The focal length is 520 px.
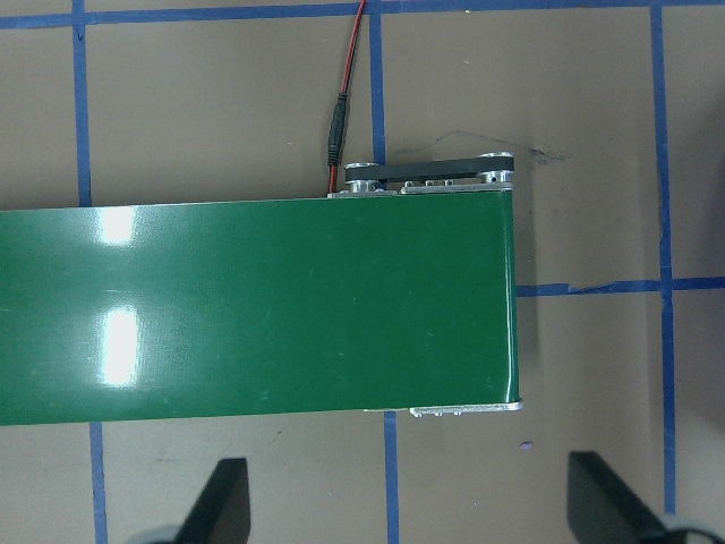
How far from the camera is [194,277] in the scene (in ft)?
1.209

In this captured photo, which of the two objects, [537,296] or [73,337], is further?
[537,296]

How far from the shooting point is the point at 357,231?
14.53 inches

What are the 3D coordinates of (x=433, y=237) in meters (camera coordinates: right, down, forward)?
(0.045, -0.022, 0.370)

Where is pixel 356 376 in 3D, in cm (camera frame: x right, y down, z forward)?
(-0.9, 7.7, 37.2)

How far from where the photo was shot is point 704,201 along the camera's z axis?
0.440 metres

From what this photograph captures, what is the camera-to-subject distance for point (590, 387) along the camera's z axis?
1.451ft

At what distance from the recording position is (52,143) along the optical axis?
42.5cm

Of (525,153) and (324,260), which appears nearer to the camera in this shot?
(324,260)

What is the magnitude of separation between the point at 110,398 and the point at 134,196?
0.162 metres

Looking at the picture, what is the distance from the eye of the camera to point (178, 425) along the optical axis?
434 mm

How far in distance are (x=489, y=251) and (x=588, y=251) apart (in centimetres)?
11.9

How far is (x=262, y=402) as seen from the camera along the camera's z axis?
370mm

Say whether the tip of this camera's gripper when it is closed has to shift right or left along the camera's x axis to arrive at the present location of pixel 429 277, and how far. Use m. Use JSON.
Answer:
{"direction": "right", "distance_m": 0.032}

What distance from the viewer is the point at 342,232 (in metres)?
0.369

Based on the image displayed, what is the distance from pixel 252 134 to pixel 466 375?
25.5 centimetres

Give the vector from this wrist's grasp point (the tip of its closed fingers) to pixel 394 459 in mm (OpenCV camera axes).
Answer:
(10, 100, 280)

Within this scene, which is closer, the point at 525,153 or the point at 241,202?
the point at 241,202

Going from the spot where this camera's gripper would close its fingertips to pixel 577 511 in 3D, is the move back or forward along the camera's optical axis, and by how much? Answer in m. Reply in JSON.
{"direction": "back", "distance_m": 0.021}

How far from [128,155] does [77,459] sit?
255mm

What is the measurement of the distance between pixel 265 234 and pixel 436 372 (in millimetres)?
156

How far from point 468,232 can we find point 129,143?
282 mm

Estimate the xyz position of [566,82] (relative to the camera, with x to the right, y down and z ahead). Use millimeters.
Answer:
(164, -155, 434)

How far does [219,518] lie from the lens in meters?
0.116

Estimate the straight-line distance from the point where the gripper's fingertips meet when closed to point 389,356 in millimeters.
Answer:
213
